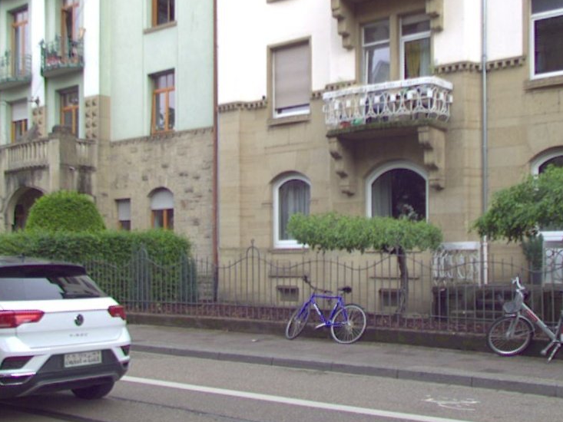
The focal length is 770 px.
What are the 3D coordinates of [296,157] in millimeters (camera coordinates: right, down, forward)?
(385, -1419, 21315)

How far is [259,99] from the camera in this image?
22240 millimetres

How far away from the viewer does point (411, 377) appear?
9.85 meters

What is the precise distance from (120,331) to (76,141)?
19.8 m

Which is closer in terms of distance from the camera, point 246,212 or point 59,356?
point 59,356

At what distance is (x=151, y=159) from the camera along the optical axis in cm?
2466

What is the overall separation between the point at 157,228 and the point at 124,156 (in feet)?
8.56

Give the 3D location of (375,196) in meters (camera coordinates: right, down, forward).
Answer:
(2.42, -0.35, 20.14)

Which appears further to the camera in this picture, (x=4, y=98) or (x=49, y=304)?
(x=4, y=98)

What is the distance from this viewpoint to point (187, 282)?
1928 cm

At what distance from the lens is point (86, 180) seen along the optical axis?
82.9 ft

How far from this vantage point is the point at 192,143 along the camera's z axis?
23.6 m

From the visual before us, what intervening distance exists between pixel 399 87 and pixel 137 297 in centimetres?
1236

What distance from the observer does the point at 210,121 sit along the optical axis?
2323 cm

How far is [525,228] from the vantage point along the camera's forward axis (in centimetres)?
1214

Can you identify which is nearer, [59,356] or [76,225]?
[59,356]

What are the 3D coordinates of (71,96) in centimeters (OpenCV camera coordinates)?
(-755, -401, 2746)

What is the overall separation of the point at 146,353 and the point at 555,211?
7.41 meters

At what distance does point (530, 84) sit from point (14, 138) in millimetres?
19941

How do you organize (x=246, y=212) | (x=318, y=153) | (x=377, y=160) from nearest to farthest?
(x=377, y=160) < (x=318, y=153) < (x=246, y=212)

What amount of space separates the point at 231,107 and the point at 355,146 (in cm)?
448

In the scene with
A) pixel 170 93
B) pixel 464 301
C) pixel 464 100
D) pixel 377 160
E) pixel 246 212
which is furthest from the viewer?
pixel 170 93

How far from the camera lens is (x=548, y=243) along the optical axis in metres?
17.2
